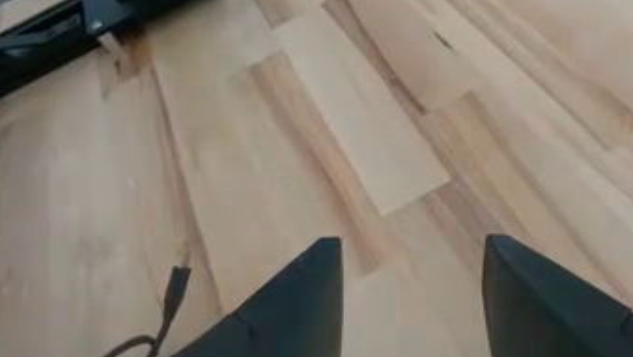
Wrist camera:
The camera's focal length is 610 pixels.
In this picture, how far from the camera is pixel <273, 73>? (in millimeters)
about 418 mm
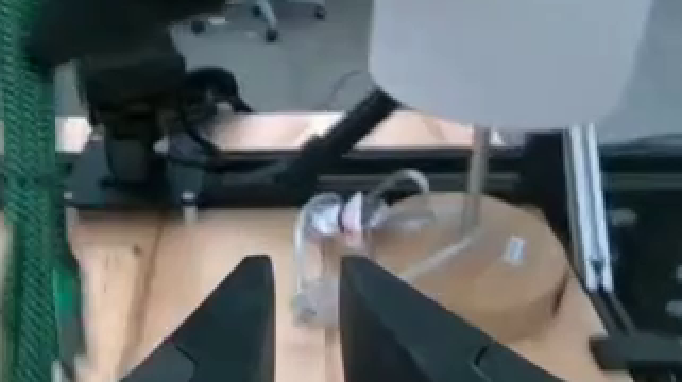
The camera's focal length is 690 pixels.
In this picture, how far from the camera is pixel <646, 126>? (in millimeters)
about 2486 mm
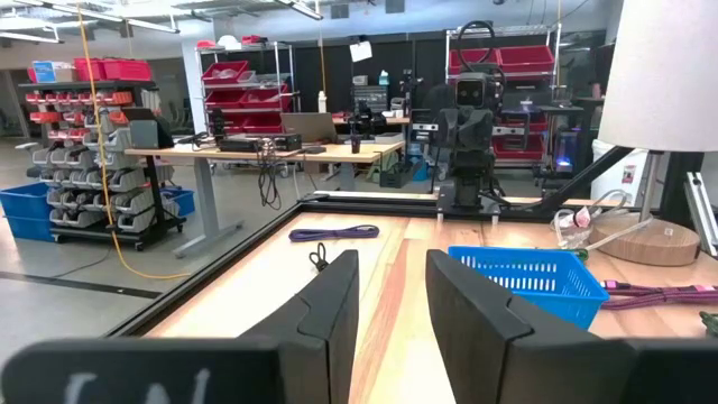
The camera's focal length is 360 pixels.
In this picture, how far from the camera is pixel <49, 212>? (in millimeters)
about 2835 mm
